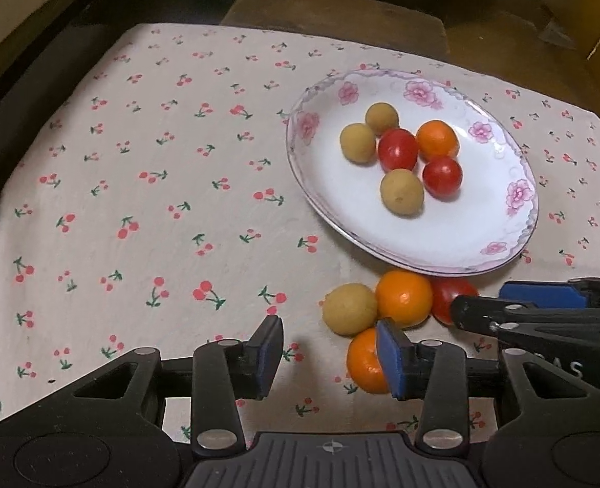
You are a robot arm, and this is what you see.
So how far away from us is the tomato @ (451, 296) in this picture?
around 20.9 cm
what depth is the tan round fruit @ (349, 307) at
around 20.2 cm
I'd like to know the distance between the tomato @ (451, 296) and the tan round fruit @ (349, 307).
around 6.2 cm
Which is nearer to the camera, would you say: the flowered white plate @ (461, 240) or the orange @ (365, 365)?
the orange
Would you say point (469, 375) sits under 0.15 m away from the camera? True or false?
true
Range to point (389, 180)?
around 24.1 cm
